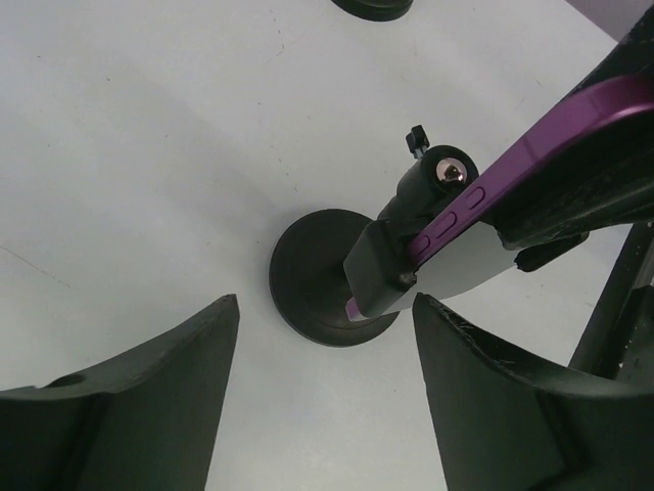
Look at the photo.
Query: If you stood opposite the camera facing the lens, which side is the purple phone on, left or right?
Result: left
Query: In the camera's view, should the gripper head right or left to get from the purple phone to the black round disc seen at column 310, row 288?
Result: left
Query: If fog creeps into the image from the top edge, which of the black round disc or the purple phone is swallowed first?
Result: the purple phone
